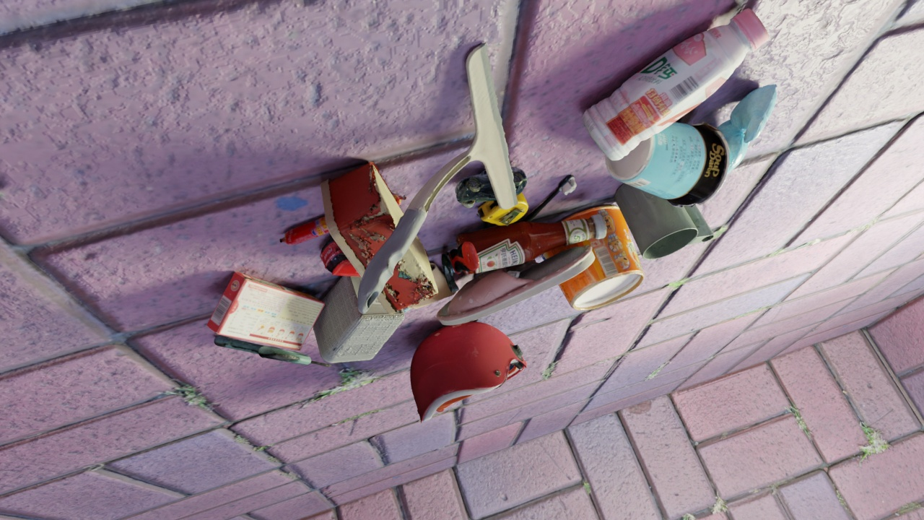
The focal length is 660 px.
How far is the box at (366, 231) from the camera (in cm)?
73.7
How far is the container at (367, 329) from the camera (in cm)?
94.6
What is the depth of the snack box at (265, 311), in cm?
87.1
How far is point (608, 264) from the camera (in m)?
0.969
